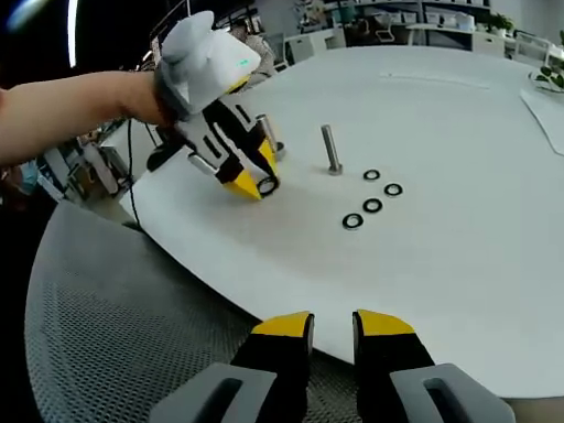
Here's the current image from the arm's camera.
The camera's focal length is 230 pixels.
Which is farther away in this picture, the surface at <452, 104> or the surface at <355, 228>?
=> The surface at <452, 104>
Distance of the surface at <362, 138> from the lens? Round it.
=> ~30 cm
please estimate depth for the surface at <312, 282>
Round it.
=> ~18 cm
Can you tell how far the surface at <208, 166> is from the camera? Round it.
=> ~22 cm
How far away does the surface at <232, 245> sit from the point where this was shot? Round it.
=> ~25 cm
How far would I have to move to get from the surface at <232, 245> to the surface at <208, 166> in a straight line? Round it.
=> ~9 cm
